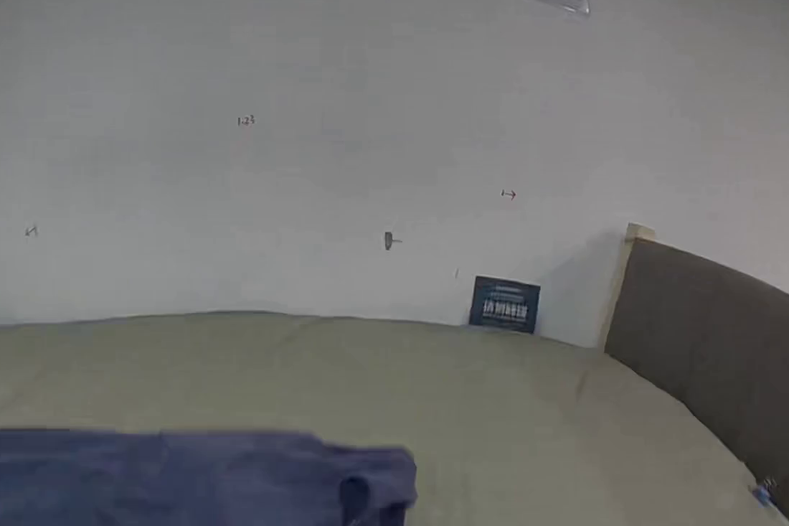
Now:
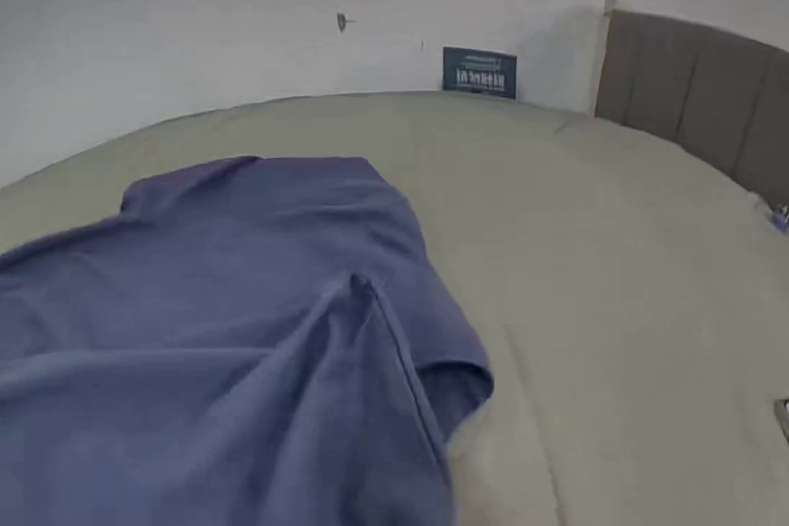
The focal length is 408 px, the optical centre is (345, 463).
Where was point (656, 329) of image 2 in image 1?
out of view
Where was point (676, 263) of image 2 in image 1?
out of view
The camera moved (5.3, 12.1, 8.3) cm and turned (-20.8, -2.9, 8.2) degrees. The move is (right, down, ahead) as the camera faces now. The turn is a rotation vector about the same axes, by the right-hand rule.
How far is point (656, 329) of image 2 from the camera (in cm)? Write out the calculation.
In image 1: out of view, so can't triangulate
Estimated depth ≈ 16.5 cm
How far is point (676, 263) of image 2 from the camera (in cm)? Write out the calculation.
In image 1: out of view, so can't triangulate
Estimated depth ≈ 19.8 cm
